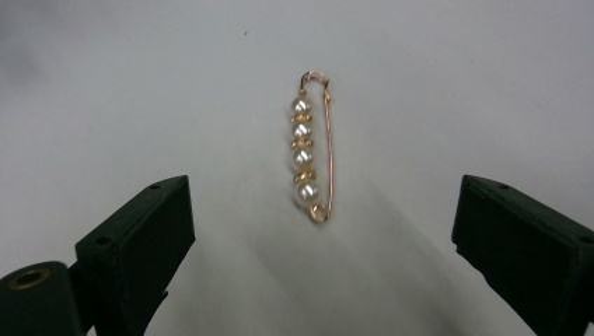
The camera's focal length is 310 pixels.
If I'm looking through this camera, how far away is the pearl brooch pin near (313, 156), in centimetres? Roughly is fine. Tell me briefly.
The pearl brooch pin near (313, 156) has a depth from the camera of 14 centimetres.
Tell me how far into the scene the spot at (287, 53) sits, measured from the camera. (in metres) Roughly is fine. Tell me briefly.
The depth of the spot at (287, 53) is 0.16 metres.
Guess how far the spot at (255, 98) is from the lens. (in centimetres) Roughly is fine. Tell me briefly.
Looking through the camera, the spot at (255, 98) is about 15 centimetres away.
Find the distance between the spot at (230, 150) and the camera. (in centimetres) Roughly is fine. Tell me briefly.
The depth of the spot at (230, 150) is 14 centimetres.
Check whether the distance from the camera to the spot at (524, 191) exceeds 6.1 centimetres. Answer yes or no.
Yes.
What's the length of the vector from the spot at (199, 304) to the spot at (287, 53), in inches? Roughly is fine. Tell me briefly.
Going straight from the spot at (199, 304) to the spot at (287, 53) covers 5 inches.
